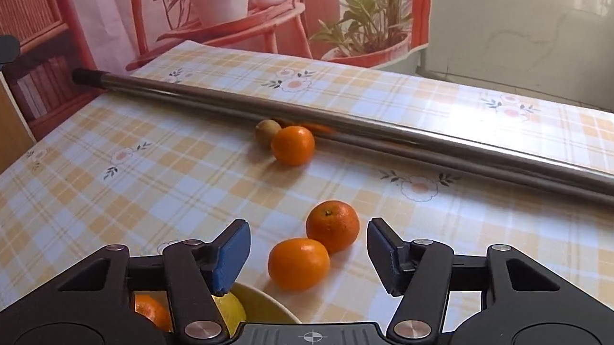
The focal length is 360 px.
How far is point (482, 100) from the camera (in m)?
0.381
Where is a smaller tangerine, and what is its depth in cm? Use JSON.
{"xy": [294, 141], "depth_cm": 31.3}
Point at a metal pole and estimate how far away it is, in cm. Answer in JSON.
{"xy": [458, 154], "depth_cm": 28.2}
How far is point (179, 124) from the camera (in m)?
0.410
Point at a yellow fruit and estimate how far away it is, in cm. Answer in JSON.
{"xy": [230, 309], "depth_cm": 18.1}
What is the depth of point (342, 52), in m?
1.009
